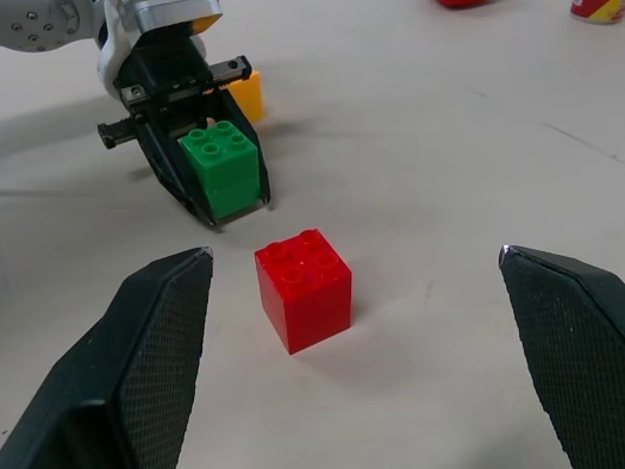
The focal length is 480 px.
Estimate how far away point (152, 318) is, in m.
0.069
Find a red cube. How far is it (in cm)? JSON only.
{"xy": [306, 280], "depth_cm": 18.6}
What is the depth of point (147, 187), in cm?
29.6
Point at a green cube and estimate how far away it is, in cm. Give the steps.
Location: (224, 157)
Opposite edges: (209, 127), (247, 206)
Apparent span = sqrt((247 - 209)^2 + (206 - 127)^2) = 88 px
True span ≈ 4.8 cm
Depth = focal length * true span / apparent span = 480 * 4.8 / 88 = 26.2 cm
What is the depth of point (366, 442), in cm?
16.9
